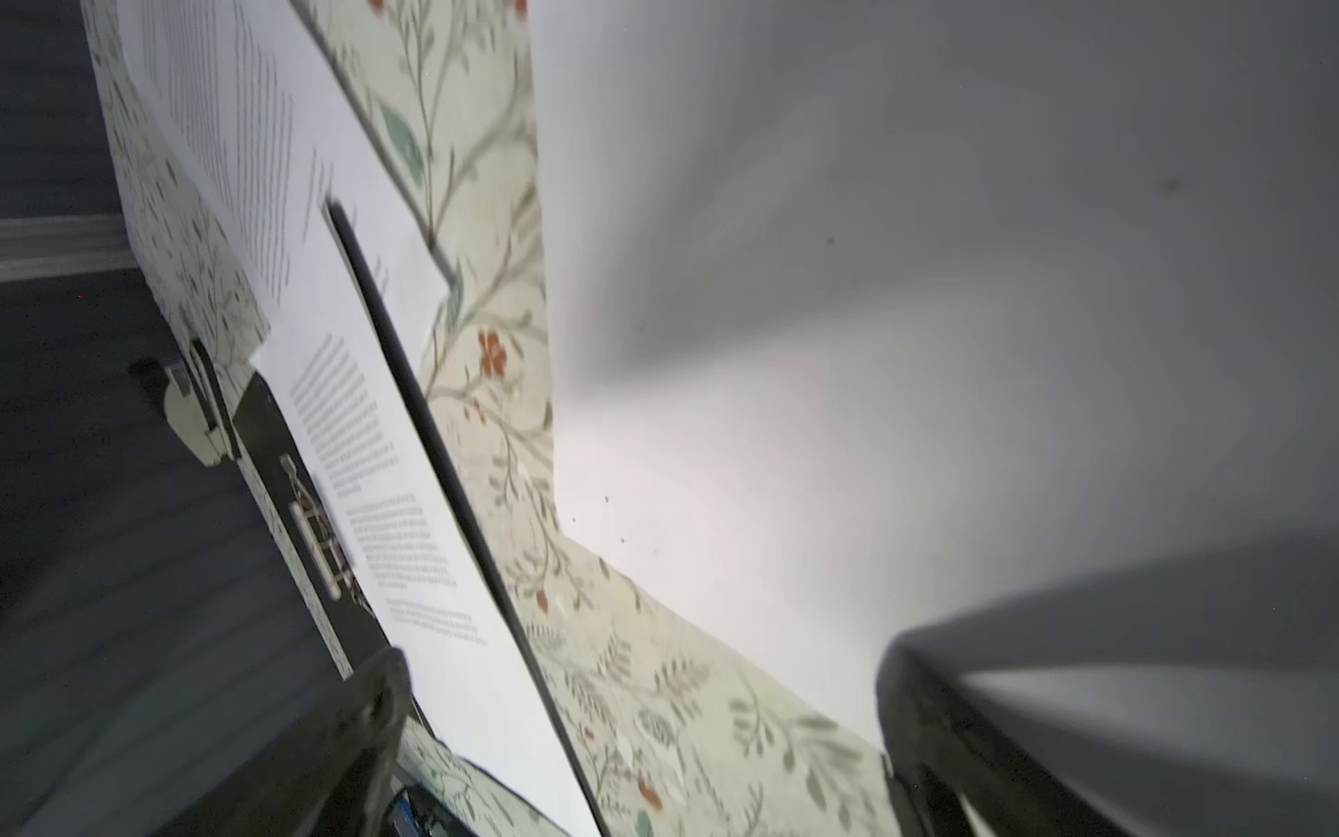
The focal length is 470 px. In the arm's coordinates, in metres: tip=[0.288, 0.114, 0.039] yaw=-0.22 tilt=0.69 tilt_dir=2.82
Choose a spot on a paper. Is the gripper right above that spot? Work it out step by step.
Paper: at (323, 367)
Spot straight below the gripper: (723, 582)
Gap right in the image ~ -0.246 m
Gap up in the image ~ 0.002 m
Image right, in the arm's axes = (cos(yaw), sin(yaw)) = (cos(-0.22), sin(-0.22)) = (0.976, -0.218)
Image up, in the arm's axes = (-sin(yaw), cos(yaw)) = (0.218, 0.976)
Move = gap right * image right + gap up * image up = -0.246 * (0.976, -0.218) + 0.002 * (0.218, 0.976) = (-0.240, 0.056) m
Goal = tip + move = (0.288, 0.114) + (-0.240, 0.056) = (0.048, 0.170) m
Distance to move = sqrt((-0.240)**2 + 0.056**2) = 0.246 m
Lined up (within 0.02 m)? 0.246 >= 0.02, so no
